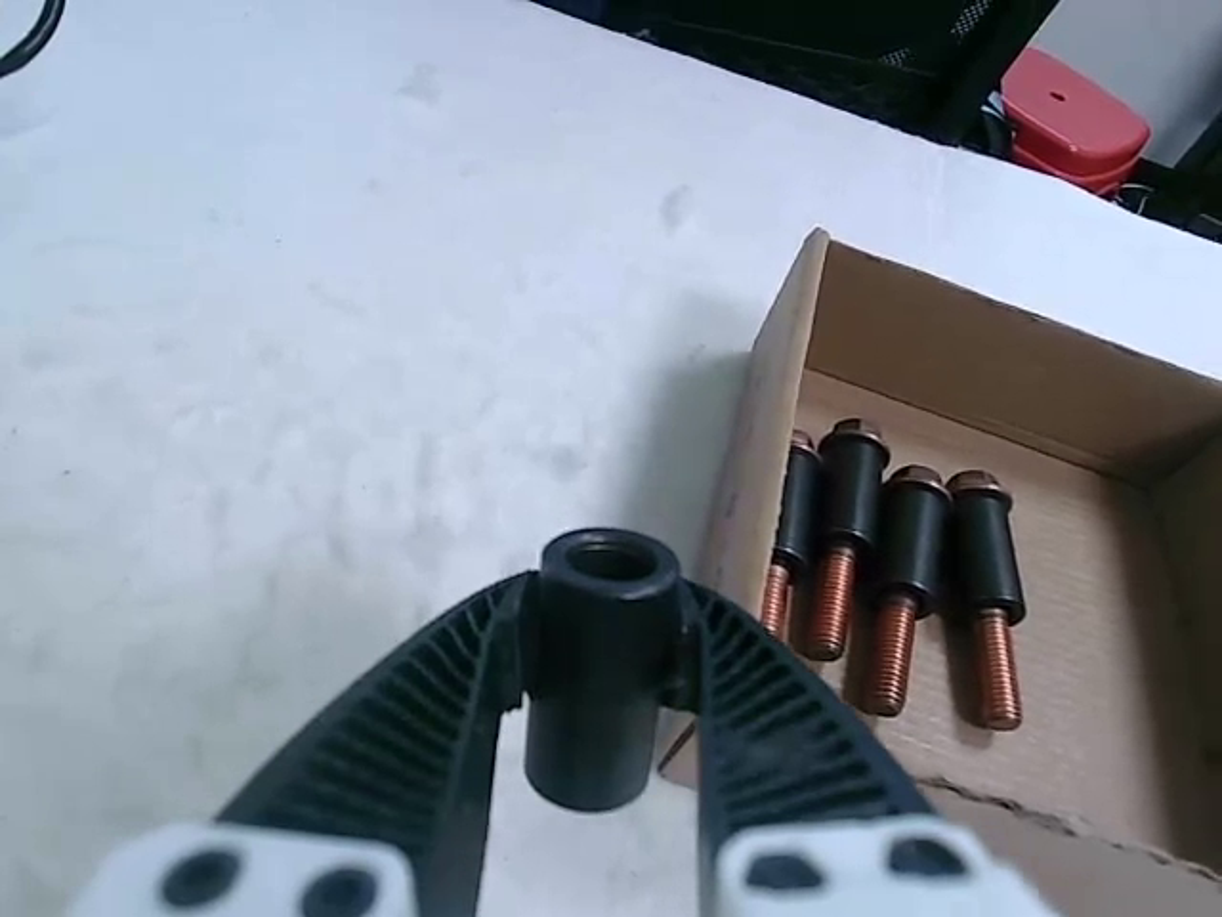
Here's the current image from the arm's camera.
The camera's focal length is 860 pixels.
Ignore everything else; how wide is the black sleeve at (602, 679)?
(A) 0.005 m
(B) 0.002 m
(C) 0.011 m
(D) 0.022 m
(D) 0.022 m
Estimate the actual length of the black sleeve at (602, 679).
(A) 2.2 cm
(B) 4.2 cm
(B) 4.2 cm
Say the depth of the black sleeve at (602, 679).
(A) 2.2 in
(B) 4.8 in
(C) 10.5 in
(B) 4.8 in
